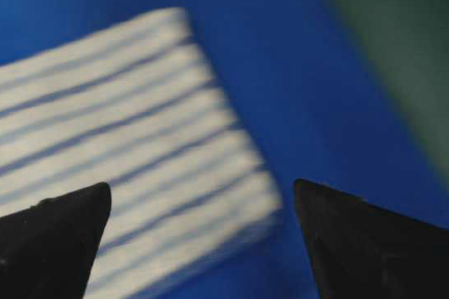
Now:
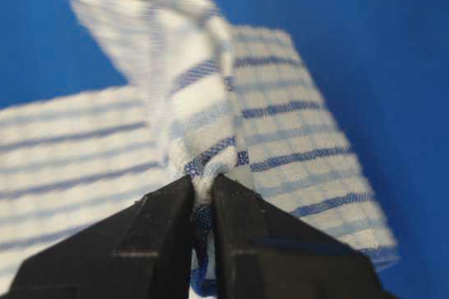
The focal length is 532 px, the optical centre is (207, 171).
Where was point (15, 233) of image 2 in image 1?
out of view
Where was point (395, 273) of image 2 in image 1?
out of view
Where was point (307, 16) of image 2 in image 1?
out of view
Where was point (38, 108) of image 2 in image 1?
out of view
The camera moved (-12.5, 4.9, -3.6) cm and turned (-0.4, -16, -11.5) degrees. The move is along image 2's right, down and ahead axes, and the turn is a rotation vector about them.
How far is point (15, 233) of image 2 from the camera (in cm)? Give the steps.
Match in image 1: out of view, so can't triangulate
Depth by eye ≈ 28.3 cm
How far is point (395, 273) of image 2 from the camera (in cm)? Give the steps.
Match in image 1: out of view, so can't triangulate
Depth by eye ≈ 26.5 cm
